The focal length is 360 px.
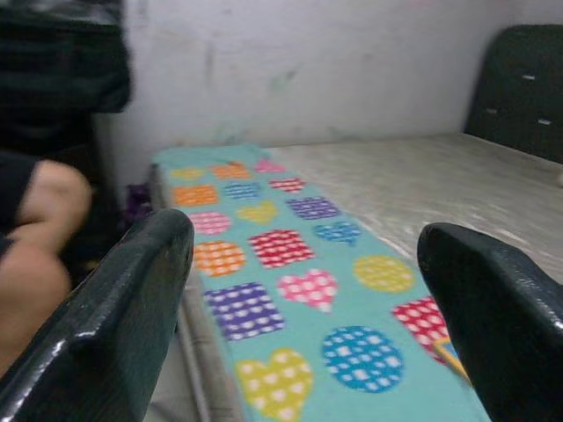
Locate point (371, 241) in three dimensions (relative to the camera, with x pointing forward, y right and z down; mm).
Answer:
(905, 217, 80)

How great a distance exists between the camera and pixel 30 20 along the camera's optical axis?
846 millimetres

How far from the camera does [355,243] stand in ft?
2.927

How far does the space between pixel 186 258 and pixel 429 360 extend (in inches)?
23.46

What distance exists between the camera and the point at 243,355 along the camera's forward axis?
56.9cm

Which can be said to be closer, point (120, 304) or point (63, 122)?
point (120, 304)

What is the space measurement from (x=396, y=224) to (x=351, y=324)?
0.437 m

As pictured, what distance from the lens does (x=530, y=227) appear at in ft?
3.368

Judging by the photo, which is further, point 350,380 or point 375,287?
point 375,287

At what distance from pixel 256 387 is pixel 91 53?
89.3 cm

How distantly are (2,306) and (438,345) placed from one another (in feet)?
2.186

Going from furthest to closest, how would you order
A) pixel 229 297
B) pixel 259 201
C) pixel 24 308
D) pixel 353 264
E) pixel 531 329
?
pixel 259 201 → pixel 353 264 → pixel 229 297 → pixel 24 308 → pixel 531 329

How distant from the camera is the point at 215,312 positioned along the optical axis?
0.649 meters

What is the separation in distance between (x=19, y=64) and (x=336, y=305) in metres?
0.925

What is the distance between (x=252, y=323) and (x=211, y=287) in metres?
0.127

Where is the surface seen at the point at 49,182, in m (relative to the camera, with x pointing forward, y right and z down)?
(0.735, -0.487, -0.056)

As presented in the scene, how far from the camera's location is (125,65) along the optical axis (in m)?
0.997

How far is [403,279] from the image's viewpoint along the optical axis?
2.534 ft

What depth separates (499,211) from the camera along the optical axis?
1.123 m

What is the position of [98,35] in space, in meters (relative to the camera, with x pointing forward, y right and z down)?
(0.918, -0.483, -0.448)

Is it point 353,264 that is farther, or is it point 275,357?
point 353,264

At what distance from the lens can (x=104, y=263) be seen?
0.070 m

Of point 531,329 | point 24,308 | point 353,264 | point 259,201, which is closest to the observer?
point 531,329
